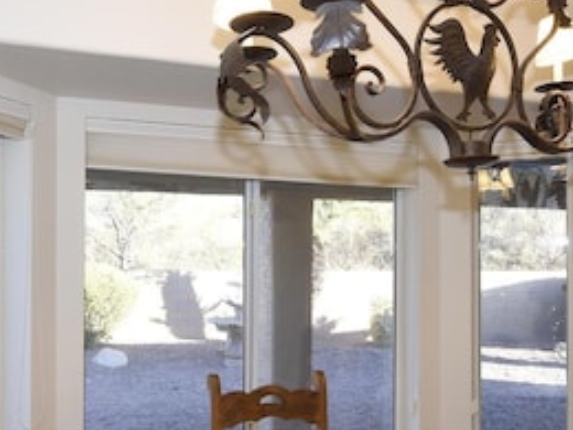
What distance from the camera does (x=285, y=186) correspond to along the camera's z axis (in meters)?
3.17

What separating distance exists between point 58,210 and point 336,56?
1633mm

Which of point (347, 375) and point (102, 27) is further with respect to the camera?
point (347, 375)

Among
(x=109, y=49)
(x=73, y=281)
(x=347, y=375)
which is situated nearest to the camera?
(x=109, y=49)

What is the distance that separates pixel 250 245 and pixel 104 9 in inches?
46.9

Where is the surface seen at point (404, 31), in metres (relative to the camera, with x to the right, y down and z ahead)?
(0.42, -0.63, 2.59)

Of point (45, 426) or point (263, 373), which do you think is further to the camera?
point (263, 373)

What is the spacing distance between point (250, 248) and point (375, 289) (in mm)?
639

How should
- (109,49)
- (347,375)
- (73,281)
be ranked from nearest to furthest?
(109,49) → (73,281) → (347,375)

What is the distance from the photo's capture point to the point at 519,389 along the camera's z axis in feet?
10.5

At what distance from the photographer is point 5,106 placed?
246 centimetres

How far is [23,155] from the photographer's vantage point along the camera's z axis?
2.61 metres

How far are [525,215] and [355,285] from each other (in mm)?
829

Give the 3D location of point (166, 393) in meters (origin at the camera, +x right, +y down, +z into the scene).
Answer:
(-0.50, 0.75, 2.93)

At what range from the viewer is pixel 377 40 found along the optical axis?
2560mm

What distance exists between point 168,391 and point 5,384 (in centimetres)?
67

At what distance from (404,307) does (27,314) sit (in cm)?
165

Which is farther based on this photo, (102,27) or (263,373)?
(263,373)

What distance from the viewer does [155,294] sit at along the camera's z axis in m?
2.95

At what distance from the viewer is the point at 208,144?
2.96 metres

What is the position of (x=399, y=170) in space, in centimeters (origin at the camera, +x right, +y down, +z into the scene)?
(52, -19, 326)

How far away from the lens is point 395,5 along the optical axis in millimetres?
2558

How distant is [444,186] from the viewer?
331 centimetres
